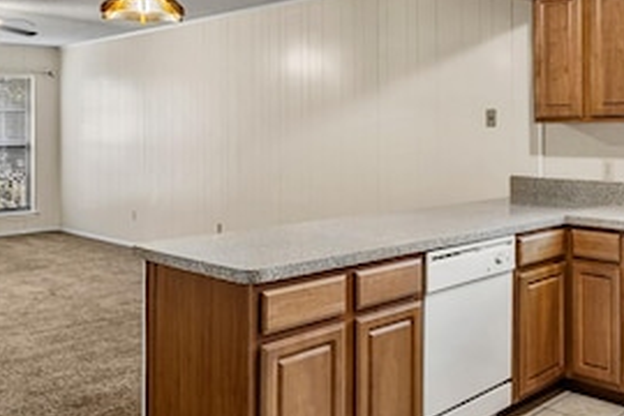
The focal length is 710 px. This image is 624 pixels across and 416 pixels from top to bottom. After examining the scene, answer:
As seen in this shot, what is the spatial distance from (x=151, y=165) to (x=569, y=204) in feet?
17.0

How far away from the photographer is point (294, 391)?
245cm

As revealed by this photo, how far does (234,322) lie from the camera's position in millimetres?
2381

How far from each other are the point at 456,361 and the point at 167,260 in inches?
49.4

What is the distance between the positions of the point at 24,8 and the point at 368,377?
5.49m

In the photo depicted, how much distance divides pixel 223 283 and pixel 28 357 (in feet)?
9.04

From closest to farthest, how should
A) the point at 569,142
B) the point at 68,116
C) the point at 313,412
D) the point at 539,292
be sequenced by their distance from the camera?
the point at 313,412
the point at 539,292
the point at 569,142
the point at 68,116

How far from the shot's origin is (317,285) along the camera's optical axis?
8.14 feet

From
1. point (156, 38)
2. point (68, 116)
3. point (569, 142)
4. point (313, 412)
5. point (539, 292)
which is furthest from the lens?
point (68, 116)

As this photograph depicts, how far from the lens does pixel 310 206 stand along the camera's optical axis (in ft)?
19.3

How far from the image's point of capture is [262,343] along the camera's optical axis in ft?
7.74

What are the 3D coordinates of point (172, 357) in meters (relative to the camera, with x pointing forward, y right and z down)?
(2.69, -0.46, 0.50)

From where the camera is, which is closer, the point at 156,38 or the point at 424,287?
the point at 424,287

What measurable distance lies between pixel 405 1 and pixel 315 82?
1.18 metres

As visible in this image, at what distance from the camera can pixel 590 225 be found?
3.30m

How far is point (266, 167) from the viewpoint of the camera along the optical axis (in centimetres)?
632

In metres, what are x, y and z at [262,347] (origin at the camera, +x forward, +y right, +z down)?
(2.36, -0.14, 0.43)

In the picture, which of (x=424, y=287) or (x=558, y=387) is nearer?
(x=424, y=287)

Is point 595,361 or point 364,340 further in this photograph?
point 595,361

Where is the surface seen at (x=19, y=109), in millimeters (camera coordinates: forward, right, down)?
(9615, -3609, -1296)

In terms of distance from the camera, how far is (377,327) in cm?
269

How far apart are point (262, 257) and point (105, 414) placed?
5.66 feet

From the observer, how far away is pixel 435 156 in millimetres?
4707
